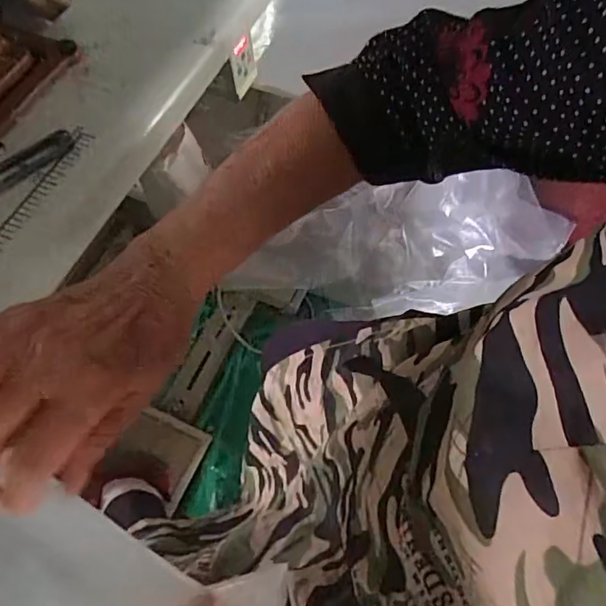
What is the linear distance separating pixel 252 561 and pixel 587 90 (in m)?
0.486

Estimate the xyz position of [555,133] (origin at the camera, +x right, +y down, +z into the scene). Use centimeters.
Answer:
(13.0, -8.7, 25.4)

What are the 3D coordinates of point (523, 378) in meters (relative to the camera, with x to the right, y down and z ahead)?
(0.102, 0.034, 0.234)

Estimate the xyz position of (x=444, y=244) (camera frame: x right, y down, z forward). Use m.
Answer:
(0.271, -0.111, 0.966)

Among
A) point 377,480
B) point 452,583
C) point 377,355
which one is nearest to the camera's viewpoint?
point 452,583

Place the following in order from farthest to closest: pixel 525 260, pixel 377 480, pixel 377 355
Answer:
pixel 525 260 → pixel 377 355 → pixel 377 480

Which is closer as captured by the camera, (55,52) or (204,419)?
(55,52)

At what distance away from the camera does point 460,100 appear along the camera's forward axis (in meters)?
0.285

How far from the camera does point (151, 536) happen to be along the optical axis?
0.688 m

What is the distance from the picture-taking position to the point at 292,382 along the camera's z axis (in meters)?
0.633

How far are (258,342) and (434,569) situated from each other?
801mm

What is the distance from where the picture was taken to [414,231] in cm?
100.8

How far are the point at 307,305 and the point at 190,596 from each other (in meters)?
0.818

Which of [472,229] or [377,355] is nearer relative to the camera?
[377,355]

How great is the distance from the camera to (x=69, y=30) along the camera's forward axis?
48.3cm

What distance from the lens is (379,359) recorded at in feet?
1.750

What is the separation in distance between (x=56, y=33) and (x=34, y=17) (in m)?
0.073

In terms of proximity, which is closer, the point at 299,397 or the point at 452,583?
the point at 452,583

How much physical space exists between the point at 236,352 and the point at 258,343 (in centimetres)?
4.8

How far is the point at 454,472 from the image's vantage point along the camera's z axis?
0.818 feet

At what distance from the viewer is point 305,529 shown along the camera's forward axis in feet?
1.749

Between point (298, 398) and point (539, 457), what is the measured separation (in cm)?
41.3

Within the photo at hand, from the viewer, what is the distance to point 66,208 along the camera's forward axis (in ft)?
1.325
